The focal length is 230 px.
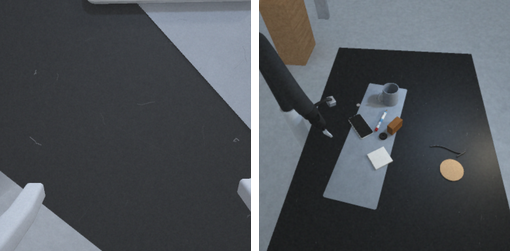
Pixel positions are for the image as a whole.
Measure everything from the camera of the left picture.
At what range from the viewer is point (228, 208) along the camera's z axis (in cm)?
21.7

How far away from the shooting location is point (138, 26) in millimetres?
202

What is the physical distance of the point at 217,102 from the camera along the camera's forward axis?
205 mm

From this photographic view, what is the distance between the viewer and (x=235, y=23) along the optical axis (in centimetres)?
19.4

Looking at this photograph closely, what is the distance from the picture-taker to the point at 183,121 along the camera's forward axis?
8.26 inches

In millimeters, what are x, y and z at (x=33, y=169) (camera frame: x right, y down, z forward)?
(-90, 44, 229)

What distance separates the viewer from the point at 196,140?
21.1 centimetres

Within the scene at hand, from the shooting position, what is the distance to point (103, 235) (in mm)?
232

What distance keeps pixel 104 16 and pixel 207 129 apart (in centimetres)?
13.4

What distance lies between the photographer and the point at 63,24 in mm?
207

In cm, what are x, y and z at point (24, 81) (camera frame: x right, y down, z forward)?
(-9.4, -4.1, 21.7)

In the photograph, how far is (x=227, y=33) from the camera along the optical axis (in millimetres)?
196

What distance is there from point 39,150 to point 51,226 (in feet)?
3.504

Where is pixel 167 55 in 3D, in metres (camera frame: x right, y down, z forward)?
(0.036, -0.060, 0.203)
